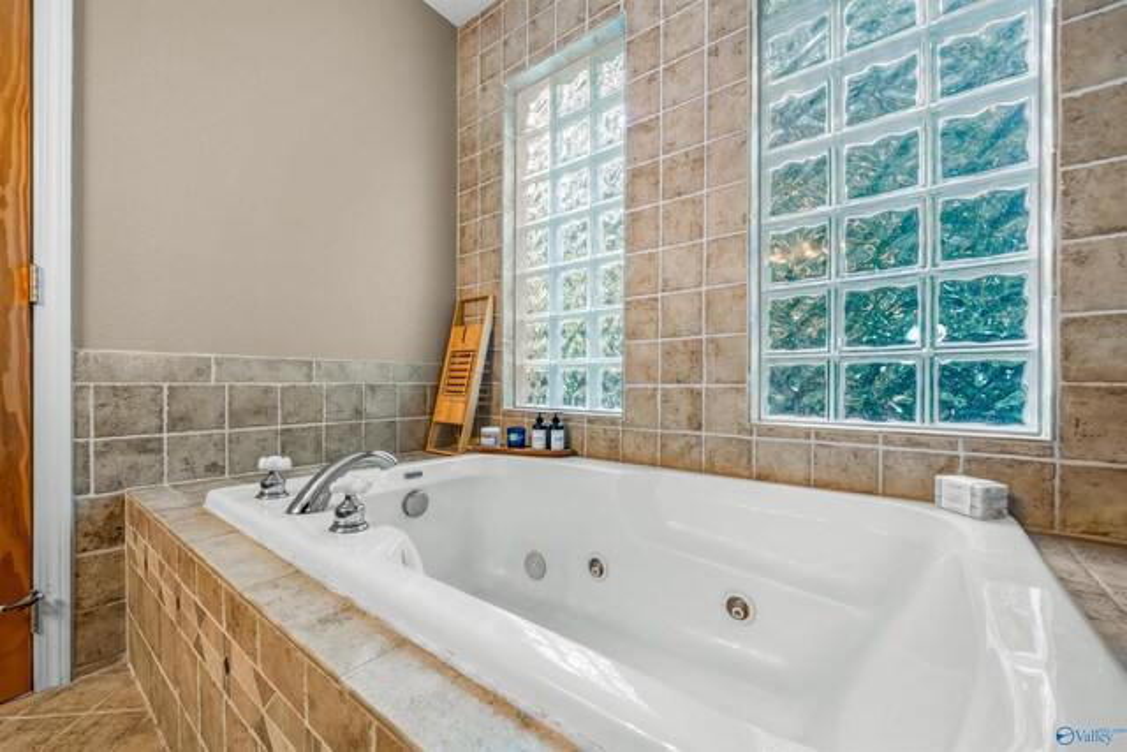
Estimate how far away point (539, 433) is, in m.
1.812
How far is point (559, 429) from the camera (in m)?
1.793
